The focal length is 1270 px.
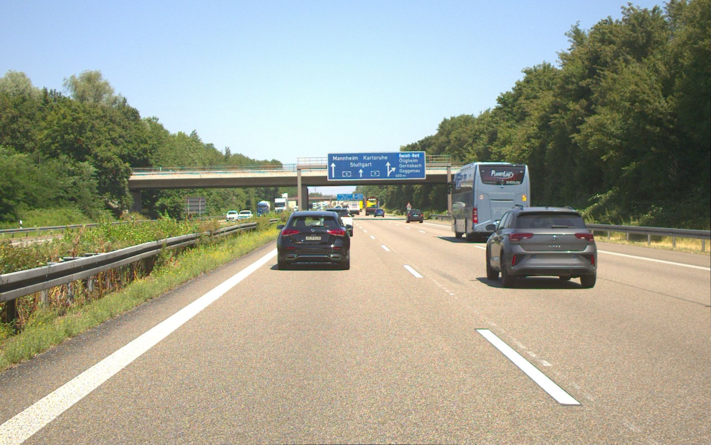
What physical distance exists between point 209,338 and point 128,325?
6.55 ft

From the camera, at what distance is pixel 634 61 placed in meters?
76.6

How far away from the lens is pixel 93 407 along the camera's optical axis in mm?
9703

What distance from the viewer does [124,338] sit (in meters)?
14.7

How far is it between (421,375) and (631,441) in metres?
3.49

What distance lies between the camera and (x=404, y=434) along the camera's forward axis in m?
8.57

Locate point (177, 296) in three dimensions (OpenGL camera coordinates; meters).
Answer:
(-3.01, -1.33, -21.81)

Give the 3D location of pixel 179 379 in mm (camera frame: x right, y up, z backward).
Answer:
(-1534, -1420, -11218)

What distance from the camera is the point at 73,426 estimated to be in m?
8.82

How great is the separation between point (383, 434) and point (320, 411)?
39.1 inches

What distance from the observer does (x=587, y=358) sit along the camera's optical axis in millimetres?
13071

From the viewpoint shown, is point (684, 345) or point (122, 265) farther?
point (122, 265)

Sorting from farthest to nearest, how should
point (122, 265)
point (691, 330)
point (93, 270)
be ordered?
point (122, 265) → point (93, 270) → point (691, 330)

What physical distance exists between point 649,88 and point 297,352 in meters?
57.0

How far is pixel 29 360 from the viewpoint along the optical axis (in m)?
12.1

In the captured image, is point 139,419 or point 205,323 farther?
point 205,323

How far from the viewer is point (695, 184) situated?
65.4 metres

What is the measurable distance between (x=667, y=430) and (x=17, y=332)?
7605 mm

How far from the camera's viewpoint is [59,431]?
343 inches

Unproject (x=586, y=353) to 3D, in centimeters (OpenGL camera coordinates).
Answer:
(248, -143, -1348)

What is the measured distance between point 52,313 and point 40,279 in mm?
707

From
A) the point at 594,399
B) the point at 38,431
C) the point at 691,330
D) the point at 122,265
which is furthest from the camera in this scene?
the point at 122,265
